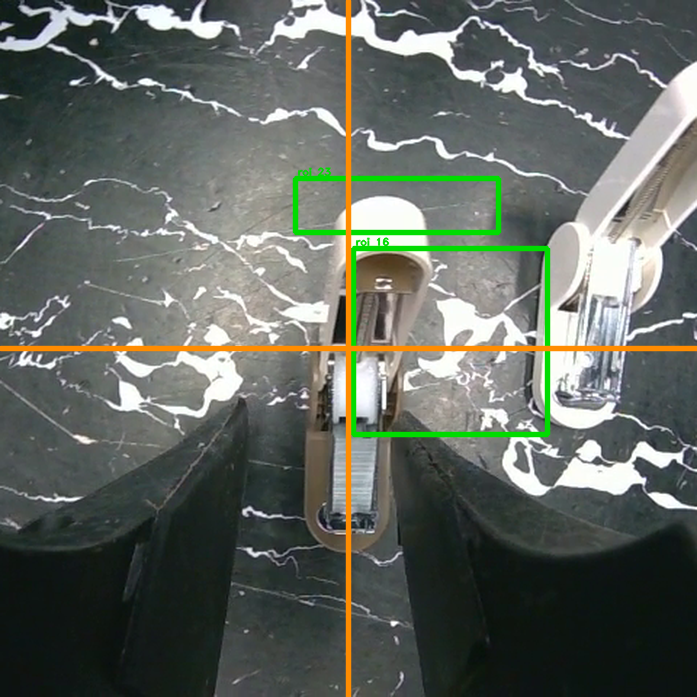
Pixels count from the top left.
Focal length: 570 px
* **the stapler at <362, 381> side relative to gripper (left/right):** right
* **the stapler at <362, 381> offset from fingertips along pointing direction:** 20 mm
